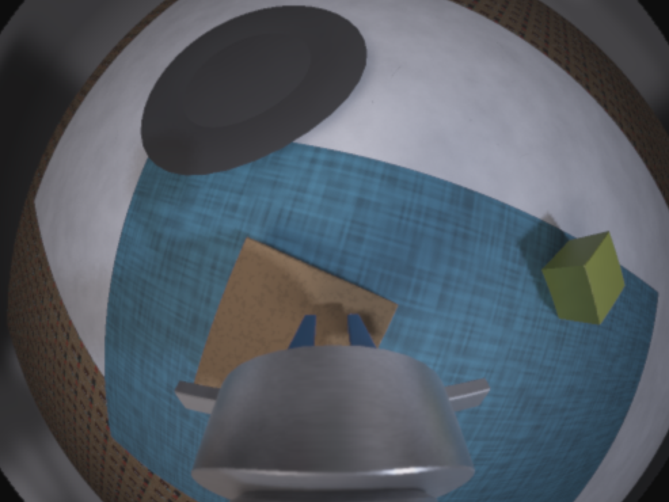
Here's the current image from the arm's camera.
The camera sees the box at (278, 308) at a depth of 4.9 in.
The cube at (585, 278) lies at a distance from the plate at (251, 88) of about 11.1 in.
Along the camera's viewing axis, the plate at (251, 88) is 6.6 in out.
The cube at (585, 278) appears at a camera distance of 3.7 in.
